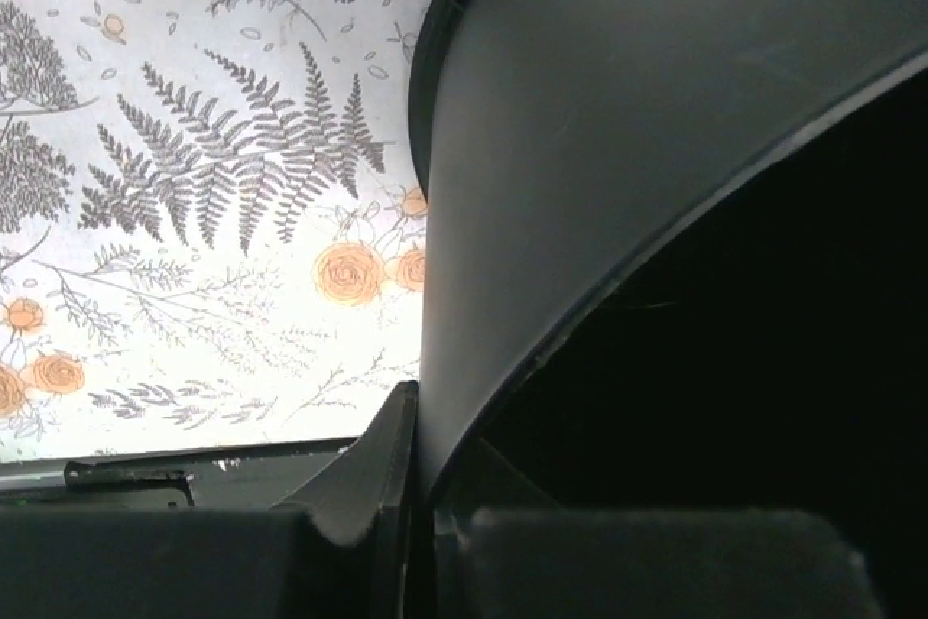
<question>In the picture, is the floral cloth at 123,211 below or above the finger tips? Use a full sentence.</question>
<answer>The floral cloth at 123,211 appears above the finger tips in the picture.</answer>
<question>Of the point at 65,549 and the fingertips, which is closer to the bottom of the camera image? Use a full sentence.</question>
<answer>The point at 65,549 is closer to the bottom edge than the fingertips.</answer>
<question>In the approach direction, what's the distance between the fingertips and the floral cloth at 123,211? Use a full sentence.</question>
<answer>Depth-wise, along the approach, the floral cloth at 123,211 lies in front of the fingers by 0.159 m.</answer>
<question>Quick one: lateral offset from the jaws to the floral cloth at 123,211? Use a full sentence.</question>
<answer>The left-right offset of the floral cloth at 123,211 with respect to the end effector is 0.156 m to the left.</answer>
